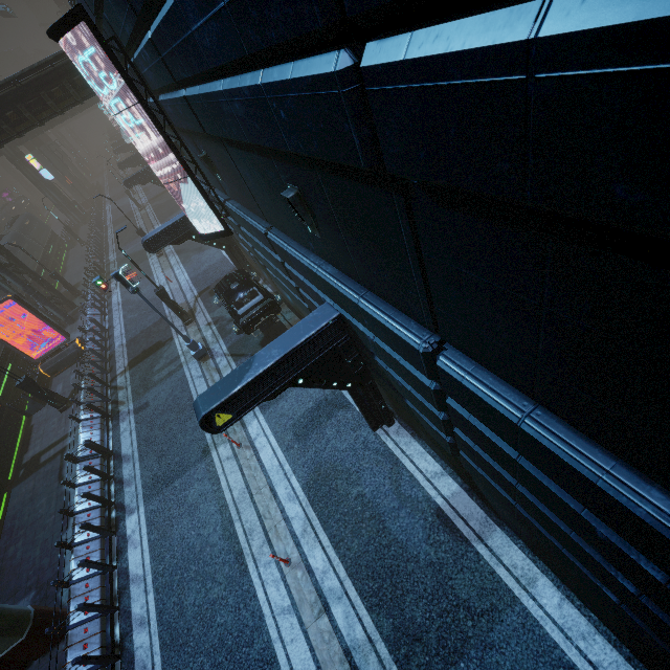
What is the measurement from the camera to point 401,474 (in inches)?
365

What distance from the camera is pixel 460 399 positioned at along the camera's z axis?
4.37 metres

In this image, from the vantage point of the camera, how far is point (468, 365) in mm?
3980

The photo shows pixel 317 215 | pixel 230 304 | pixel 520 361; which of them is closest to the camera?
pixel 520 361

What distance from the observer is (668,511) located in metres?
2.56

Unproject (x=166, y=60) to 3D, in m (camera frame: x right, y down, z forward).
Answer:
(-2.95, -4.83, 5.88)

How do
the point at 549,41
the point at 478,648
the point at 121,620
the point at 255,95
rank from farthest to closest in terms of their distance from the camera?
the point at 121,620 > the point at 478,648 > the point at 255,95 > the point at 549,41

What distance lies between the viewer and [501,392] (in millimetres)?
3627

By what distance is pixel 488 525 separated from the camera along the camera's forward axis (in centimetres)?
782

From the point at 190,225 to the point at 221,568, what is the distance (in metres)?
13.9

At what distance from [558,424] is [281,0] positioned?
4.16 m

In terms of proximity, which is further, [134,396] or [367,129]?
[134,396]

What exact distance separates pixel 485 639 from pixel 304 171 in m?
9.15

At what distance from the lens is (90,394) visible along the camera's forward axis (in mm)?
16609

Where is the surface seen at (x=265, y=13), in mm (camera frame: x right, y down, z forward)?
(-536, -2479, 2580)

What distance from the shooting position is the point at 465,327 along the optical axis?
3518 mm

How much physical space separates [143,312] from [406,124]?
77.0ft

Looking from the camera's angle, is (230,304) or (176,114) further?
(230,304)

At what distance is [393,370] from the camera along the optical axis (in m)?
6.40

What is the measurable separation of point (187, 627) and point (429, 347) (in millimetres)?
9973

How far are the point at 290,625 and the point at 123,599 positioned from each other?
5.55 meters

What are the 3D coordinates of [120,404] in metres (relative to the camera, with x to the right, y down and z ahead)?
(-10.28, 3.34, 16.09)

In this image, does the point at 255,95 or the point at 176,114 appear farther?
the point at 176,114
